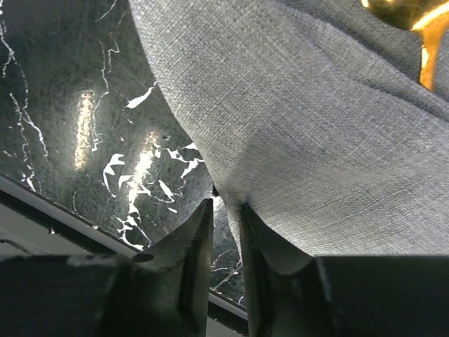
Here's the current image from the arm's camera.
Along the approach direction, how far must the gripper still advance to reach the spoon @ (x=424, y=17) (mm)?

7 mm

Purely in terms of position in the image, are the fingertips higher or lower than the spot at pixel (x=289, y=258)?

higher

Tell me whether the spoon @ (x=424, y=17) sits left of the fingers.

nope

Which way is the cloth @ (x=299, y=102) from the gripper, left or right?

right

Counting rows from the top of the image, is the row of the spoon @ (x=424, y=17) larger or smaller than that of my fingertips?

smaller

